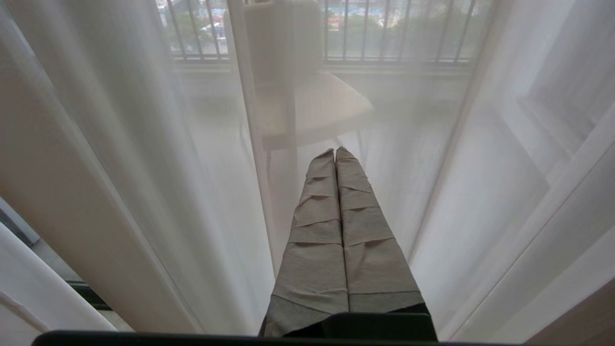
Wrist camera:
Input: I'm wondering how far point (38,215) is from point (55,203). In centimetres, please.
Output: about 4.1 centimetres
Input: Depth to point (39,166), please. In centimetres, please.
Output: about 46.9 centimetres
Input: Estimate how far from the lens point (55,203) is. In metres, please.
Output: about 0.514 metres
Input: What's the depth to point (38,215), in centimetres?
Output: about 52.0 centimetres
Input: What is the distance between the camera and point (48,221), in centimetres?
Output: about 53.4 centimetres
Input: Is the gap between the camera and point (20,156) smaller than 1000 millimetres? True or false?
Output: true
